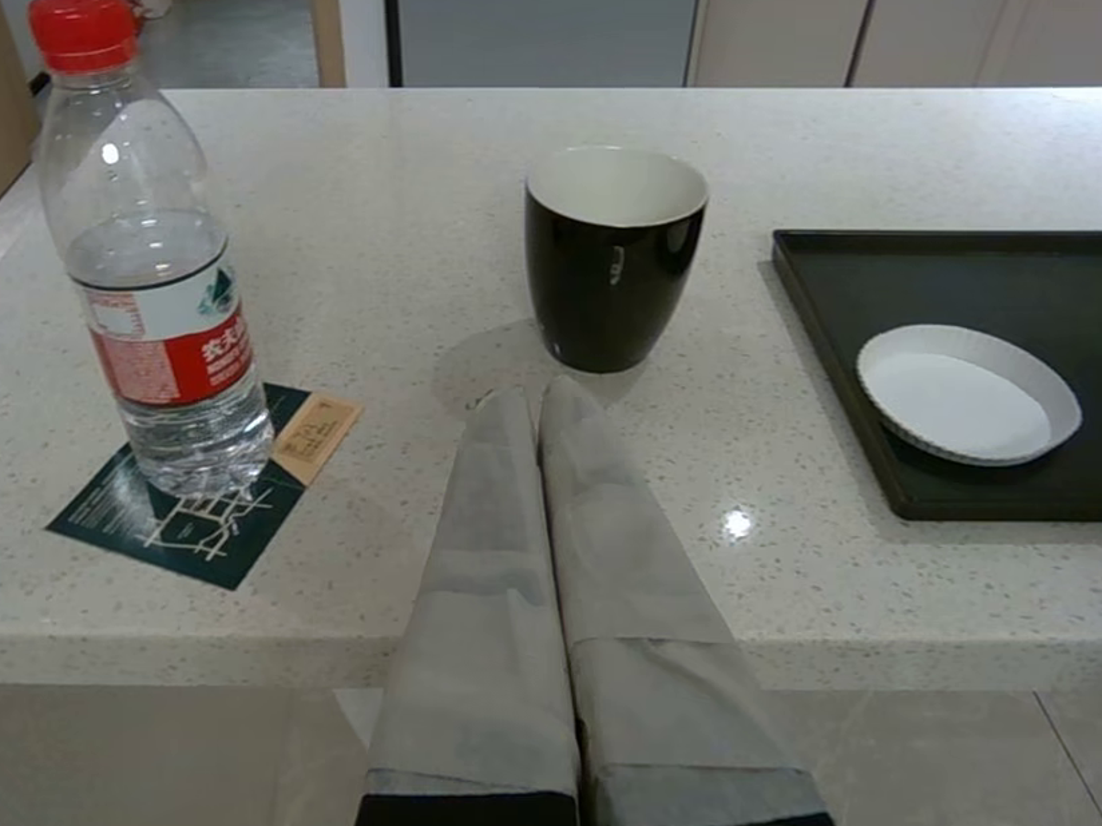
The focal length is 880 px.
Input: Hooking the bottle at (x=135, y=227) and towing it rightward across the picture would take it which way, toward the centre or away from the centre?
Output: toward the centre
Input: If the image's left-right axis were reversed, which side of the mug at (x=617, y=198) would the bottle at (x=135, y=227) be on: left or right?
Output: right
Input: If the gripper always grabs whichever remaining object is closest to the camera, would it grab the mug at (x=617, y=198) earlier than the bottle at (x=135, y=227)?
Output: no
